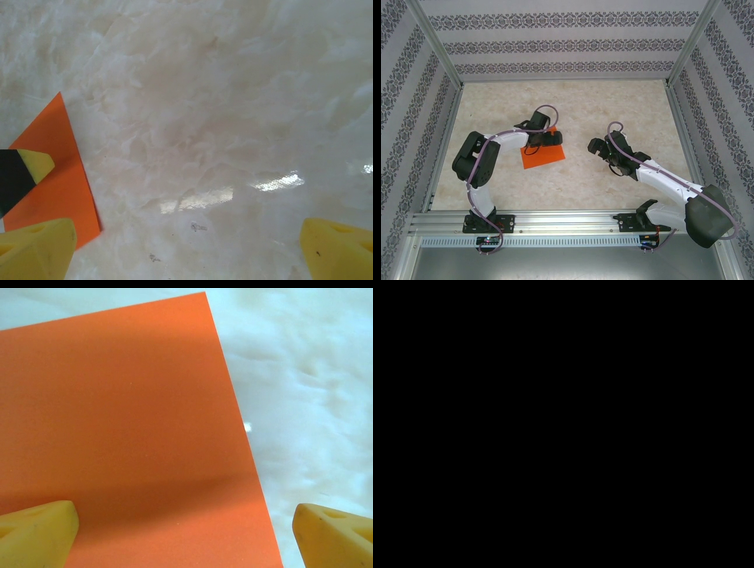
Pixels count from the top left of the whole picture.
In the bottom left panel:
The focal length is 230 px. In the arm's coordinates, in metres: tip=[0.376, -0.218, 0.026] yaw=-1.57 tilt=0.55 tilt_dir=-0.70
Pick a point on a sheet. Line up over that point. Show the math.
Sheet: pixel (116, 416)
Spot straight below the gripper: (178, 507)
Gap right in the image ≈ -0.025 m
Gap up in the image ≈ 0.040 m
Image right, in the arm's axes = (cos(yaw), sin(yaw)) = (cos(-1.57), sin(-1.57)) = (0.001, -1.000)
Image up, in the arm's axes = (-sin(yaw), cos(yaw)) = (1.000, 0.001)
Move = gap right * image right + gap up * image up = -0.025 * (0.001, -1.000) + 0.040 * (1.000, 0.001) = (0.040, 0.025) m
Goal = tip + move = (0.376, -0.218) + (0.040, 0.025) = (0.416, -0.193) m
Distance to move = sqrt(0.040^2 + 0.025^2) = 0.047 m
Lined up already (within 0.02 m)? 0.047 >= 0.02, so no
